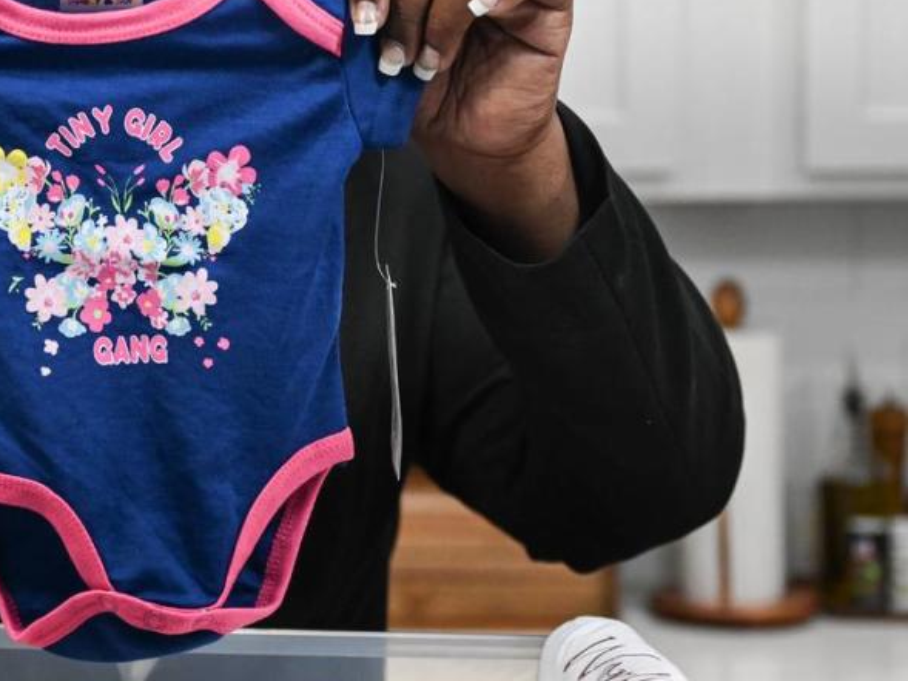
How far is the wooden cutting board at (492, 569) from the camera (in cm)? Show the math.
Opposite edges: (391, 573), (617, 573)
Real size ~ 15.9 cm
Apparent size = 617 - 391 = 226 px
Focal length ~ 3380 px
Depth = focal length * real size / apparent size = 3380 * 15.9 / 226 = 237.8 cm
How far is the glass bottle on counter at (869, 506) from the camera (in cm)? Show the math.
Opposite edges: (855, 368), (853, 614)
Real size ~ 18.7 cm
Apparent size = sqrt((855 - 853)**2 + (614 - 368)**2) = 246 px
Depth = focal length * real size / apparent size = 3380 * 18.7 / 246 = 256.9 cm
